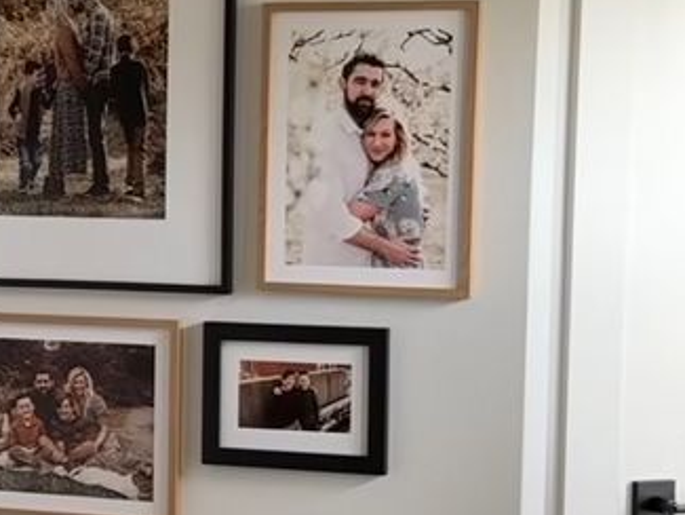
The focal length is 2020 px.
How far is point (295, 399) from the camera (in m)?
2.994
